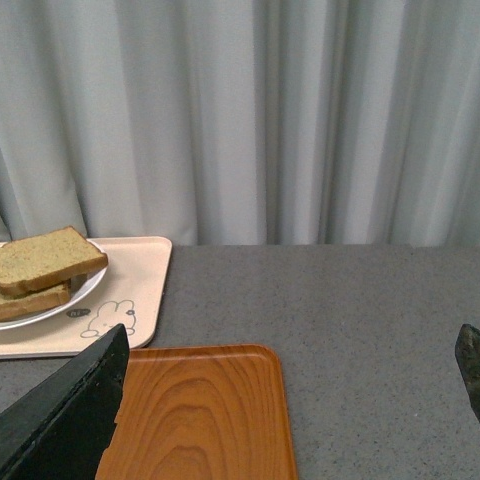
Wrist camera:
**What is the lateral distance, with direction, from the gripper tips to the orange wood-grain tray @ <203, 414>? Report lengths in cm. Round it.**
left 6

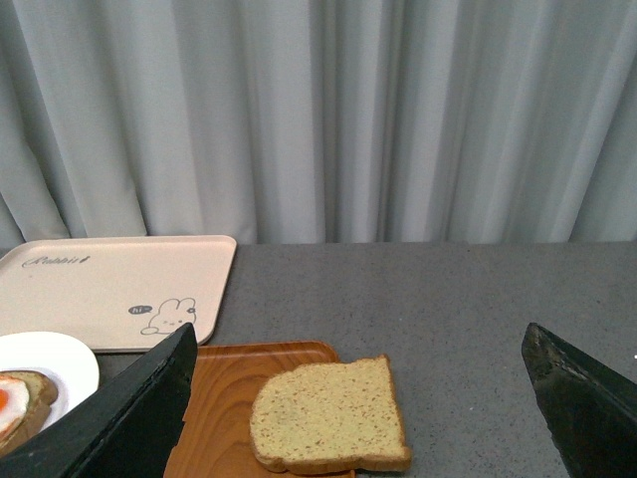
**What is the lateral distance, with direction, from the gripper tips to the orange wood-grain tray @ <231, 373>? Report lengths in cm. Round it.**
left 11

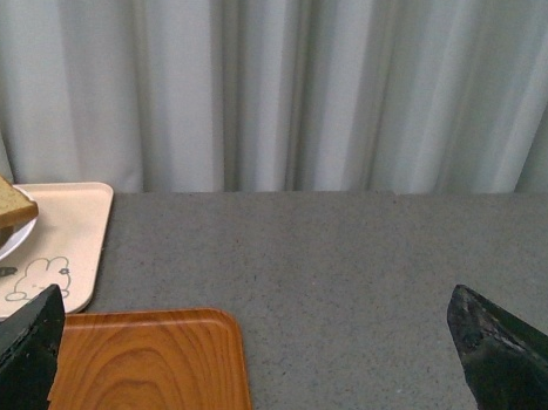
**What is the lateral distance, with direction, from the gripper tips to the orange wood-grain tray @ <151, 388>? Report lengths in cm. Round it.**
left 6

